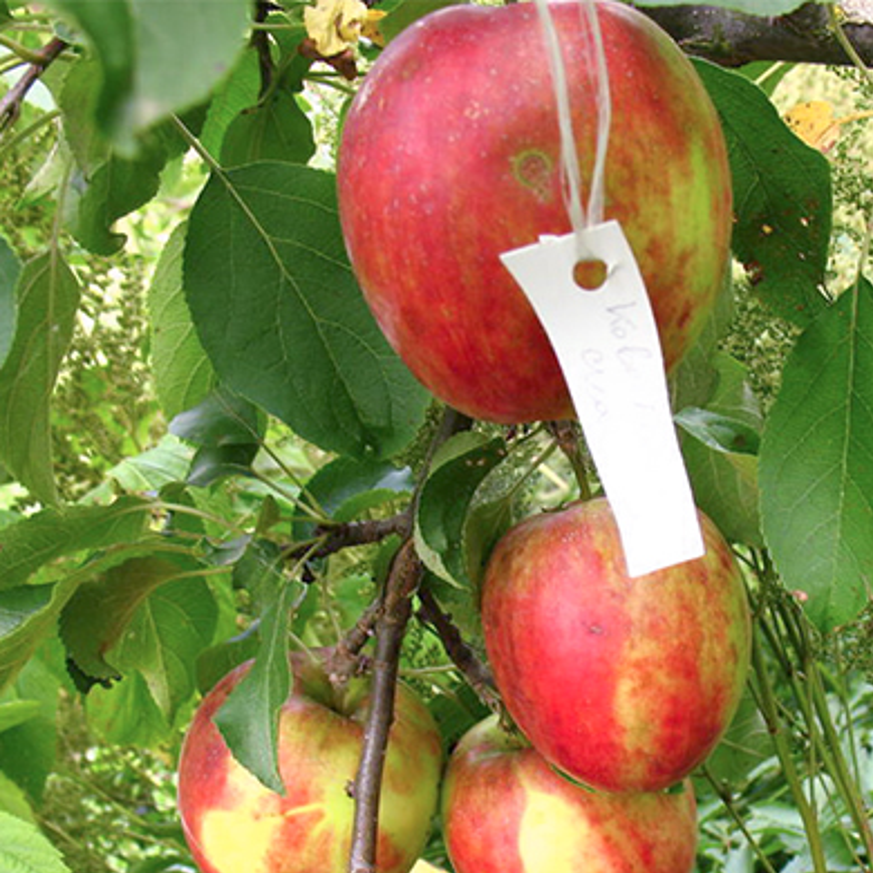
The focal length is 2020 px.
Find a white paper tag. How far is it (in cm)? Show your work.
Pixel: (614, 388)
Edges: (565, 236), (672, 562)
Size in pixels = sqrt((672 - 565)**2 + (562 - 236)**2) = 343 px
Real size ~ 7.1 cm
Distance from the camera = focal length * real size / size in pixels = 2020 * 7.1 / 343 = 41.8 cm
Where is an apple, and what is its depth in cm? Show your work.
Pixel: (614, 648)
Edges: (504, 536), (712, 748)
Size in pixels = sqrt((712 - 504)**2 + (748 - 536)**2) = 297 px
Real size ~ 7.2 cm
Distance from the camera = focal length * real size / size in pixels = 2020 * 7.2 / 297 = 49.0 cm
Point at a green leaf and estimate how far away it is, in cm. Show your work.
Pixel: (840, 455)
Edges: (822, 630), (862, 280)
Size in pixels = sqrt((862 - 822)**2 + (630 - 280)**2) = 352 px
Real size ~ 8.6 cm
Distance from the camera = focal length * real size / size in pixels = 2020 * 8.6 / 352 = 49.4 cm
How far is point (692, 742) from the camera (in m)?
0.491
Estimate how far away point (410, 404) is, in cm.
54.7
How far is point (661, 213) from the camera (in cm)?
42.2
